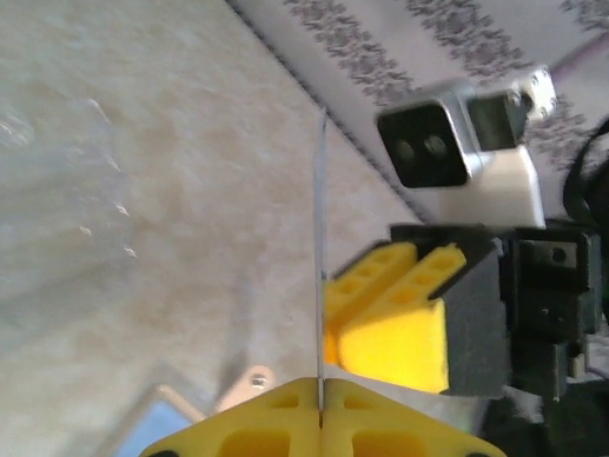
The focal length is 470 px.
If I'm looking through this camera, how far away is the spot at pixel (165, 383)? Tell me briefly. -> Looks like 33.0 centimeters.
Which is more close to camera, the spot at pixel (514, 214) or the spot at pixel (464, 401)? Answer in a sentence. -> That's the spot at pixel (514, 214).
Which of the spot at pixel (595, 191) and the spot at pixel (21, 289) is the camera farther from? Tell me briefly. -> The spot at pixel (21, 289), I'd say.
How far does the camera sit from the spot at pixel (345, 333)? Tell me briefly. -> Maybe 16.1 centimeters.
